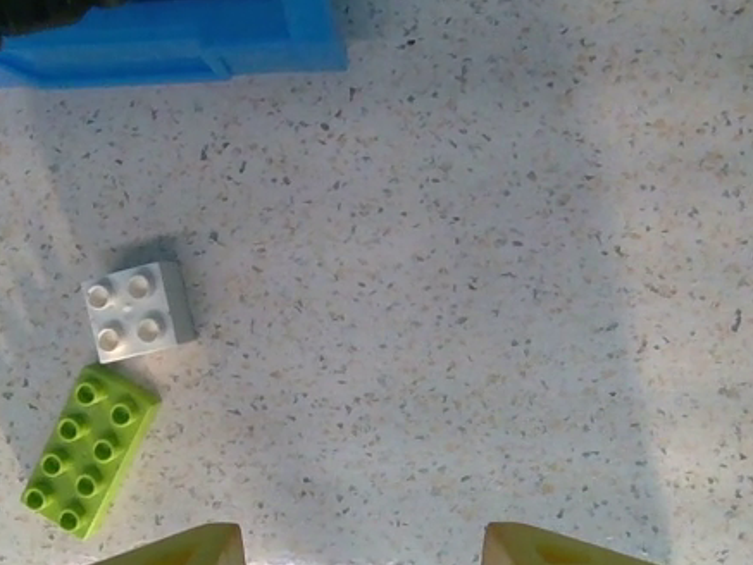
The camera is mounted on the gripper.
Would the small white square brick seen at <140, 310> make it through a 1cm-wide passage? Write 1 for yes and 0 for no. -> 0
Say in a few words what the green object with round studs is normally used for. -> Building toy structures
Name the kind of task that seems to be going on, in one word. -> Sorting
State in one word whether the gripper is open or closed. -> Open
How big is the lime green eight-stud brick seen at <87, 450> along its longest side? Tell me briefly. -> Roughly 6.4cm at its longest.
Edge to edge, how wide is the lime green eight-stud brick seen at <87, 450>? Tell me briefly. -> Somewhere near 3.2cm.
